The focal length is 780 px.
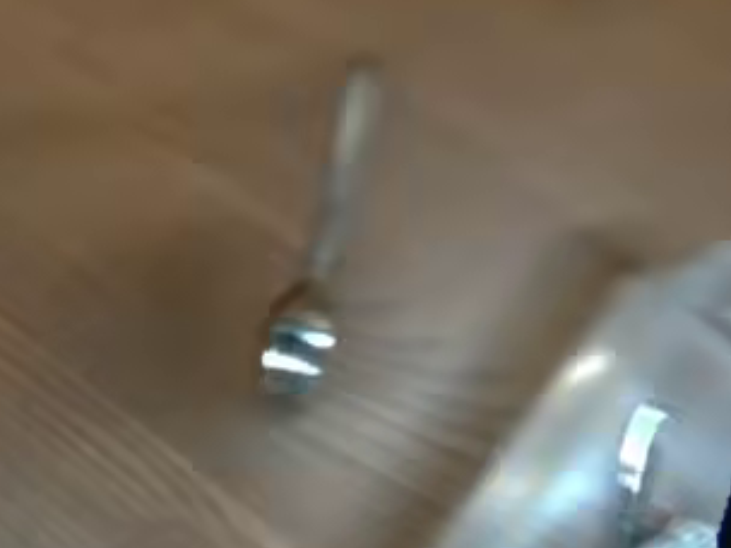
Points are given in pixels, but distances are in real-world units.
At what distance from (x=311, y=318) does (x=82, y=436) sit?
121 mm

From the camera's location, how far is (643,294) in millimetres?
406

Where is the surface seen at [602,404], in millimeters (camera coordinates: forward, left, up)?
(402, -119, -65)

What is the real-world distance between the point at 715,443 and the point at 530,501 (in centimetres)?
10.1

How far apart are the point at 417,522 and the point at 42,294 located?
0.21 meters

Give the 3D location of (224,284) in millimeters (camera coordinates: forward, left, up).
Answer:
(384, 69, -5)

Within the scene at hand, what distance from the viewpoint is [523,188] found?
40.2 cm

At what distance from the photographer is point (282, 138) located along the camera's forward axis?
1.277 ft

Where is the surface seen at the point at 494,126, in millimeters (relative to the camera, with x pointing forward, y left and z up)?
(401, -66, 77)

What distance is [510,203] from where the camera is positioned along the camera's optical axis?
1.315 feet

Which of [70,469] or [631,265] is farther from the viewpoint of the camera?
[631,265]

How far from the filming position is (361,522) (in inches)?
15.23

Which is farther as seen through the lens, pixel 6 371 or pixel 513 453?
pixel 513 453

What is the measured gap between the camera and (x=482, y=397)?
0.40 m

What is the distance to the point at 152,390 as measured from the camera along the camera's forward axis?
378 mm

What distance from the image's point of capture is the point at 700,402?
16.02 inches

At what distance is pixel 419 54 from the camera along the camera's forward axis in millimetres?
399

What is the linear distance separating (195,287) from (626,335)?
21.8 cm

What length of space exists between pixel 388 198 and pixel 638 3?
174mm

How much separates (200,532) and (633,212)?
0.27m
